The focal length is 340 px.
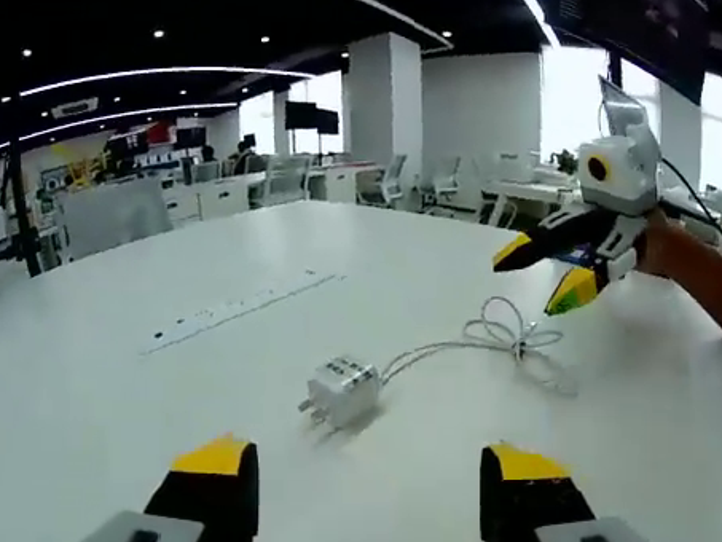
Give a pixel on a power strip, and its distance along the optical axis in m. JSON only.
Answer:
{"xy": [241, 311], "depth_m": 0.377}

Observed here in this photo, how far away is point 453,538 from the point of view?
12.9 cm

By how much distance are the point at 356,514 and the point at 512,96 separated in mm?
5151

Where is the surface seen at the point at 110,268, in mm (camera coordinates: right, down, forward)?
(-522, -11, 561)

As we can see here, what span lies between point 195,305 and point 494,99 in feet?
16.607

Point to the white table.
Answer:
(67, 388)

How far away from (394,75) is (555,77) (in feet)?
7.452

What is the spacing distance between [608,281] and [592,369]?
84mm

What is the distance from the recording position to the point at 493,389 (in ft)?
0.794

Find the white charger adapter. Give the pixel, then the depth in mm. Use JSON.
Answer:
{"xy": [343, 389], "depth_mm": 202}

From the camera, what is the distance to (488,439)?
194mm

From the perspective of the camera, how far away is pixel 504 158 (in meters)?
2.183

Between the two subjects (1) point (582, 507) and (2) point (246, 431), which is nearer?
(1) point (582, 507)

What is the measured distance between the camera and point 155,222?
120.7 centimetres

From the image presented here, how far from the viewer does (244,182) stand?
8.313ft

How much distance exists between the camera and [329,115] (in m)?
4.298

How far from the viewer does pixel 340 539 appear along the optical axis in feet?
0.434

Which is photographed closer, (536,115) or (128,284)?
(128,284)

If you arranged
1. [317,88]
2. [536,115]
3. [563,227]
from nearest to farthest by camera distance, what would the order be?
[563,227] → [536,115] → [317,88]

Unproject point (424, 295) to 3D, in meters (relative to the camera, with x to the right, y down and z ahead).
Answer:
(0.079, 0.030, 0.410)
